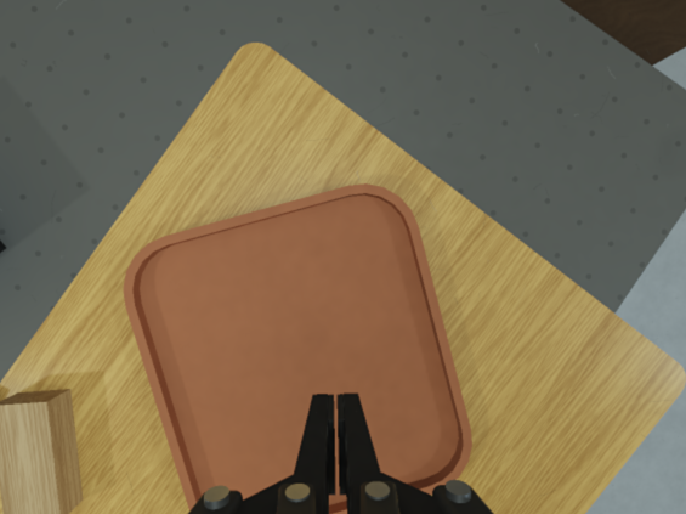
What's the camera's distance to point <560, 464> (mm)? 300 mm
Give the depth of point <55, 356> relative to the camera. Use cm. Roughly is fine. 28 cm
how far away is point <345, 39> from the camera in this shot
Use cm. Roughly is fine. 28 cm
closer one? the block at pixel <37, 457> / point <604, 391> the block at pixel <37, 457>
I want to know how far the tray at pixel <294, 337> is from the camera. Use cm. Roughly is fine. 28 cm
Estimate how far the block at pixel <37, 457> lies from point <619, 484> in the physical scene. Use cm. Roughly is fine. 169 cm
